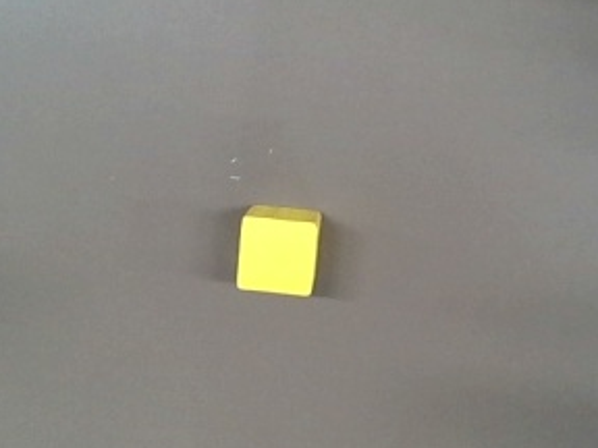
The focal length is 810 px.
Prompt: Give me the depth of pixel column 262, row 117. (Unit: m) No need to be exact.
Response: Maybe 0.56m.

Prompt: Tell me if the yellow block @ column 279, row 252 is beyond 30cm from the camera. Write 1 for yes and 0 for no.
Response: 1

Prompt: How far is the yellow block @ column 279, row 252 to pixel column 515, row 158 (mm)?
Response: approx 177mm

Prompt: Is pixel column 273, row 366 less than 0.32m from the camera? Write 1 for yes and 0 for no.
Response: 0

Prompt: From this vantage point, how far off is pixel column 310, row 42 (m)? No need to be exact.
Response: Close to 0.55m.

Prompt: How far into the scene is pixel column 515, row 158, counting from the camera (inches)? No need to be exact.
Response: Maybe 22in.

